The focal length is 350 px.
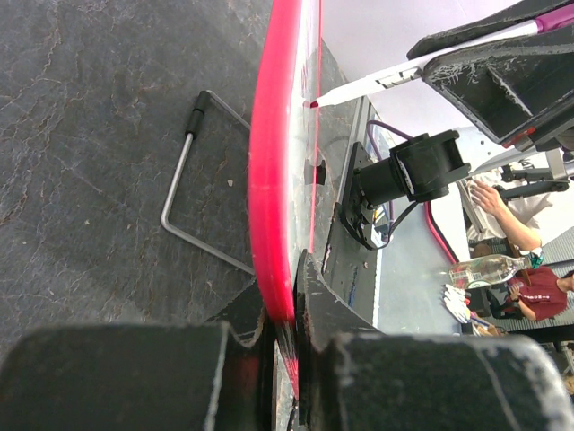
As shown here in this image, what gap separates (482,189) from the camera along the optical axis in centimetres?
136.3

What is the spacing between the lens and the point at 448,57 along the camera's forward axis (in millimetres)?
175

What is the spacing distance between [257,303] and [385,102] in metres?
0.780

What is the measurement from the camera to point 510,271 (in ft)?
2.482

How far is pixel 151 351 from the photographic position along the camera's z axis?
0.034 m

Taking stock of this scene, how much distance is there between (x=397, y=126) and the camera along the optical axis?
82.5cm

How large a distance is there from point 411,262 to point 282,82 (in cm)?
65.2

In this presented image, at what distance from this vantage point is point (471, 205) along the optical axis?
4.607 feet

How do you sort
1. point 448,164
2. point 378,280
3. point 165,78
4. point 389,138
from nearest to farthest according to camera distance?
1. point 165,78
2. point 448,164
3. point 378,280
4. point 389,138

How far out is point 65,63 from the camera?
0.747 ft

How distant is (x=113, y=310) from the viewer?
20.6 cm

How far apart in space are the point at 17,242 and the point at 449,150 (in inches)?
17.89

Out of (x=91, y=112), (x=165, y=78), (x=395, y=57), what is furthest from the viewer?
(x=395, y=57)

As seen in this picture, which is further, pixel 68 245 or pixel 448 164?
pixel 448 164

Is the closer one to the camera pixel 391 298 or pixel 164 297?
pixel 164 297

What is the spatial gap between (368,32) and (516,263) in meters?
0.589

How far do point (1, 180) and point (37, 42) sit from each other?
98mm

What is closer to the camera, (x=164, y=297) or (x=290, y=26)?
(x=290, y=26)

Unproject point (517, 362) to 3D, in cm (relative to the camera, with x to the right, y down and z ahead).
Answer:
(2.2, 1.4, 3.4)

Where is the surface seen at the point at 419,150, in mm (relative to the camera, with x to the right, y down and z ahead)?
(164, -86, 455)

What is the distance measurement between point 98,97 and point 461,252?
0.975 metres

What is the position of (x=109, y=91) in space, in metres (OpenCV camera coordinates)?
(-0.131, -0.089, 0.249)

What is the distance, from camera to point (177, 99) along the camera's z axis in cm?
30.0
